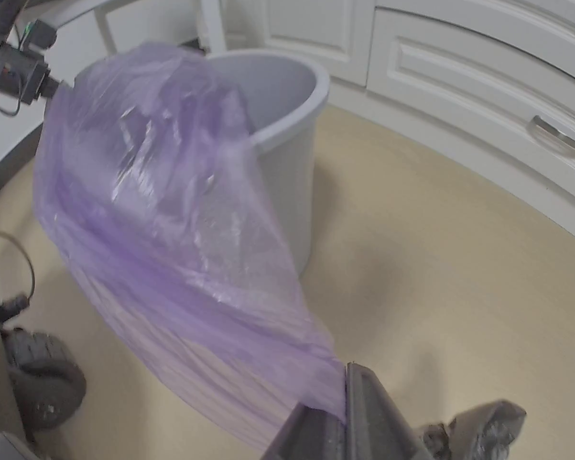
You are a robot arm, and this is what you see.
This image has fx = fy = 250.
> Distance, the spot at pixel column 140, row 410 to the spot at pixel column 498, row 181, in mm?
723 millimeters.
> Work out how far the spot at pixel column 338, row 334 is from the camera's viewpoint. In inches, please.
11.3 inches.
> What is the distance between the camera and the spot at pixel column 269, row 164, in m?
0.155 meters.
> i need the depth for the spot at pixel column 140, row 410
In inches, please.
10.1 inches.
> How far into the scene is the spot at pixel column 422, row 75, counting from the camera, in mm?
384 millimeters.
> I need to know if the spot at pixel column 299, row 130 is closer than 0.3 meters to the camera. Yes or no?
Yes.
